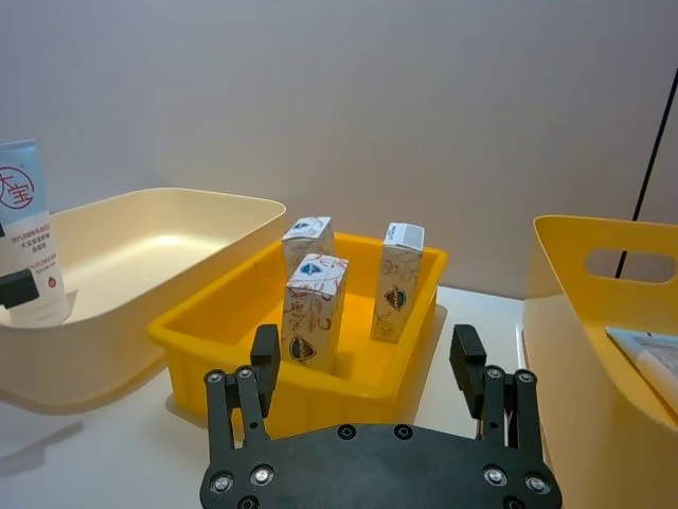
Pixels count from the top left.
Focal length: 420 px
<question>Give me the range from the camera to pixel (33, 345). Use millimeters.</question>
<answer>279mm</answer>
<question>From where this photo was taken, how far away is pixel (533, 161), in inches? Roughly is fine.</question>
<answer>17in</answer>
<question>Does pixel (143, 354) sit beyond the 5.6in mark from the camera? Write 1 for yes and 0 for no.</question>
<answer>1</answer>
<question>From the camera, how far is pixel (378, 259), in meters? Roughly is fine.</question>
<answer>0.46m</answer>
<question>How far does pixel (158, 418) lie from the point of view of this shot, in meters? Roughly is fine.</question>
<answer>0.31m</answer>
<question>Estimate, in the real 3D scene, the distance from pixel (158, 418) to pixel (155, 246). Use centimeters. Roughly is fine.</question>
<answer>35cm</answer>
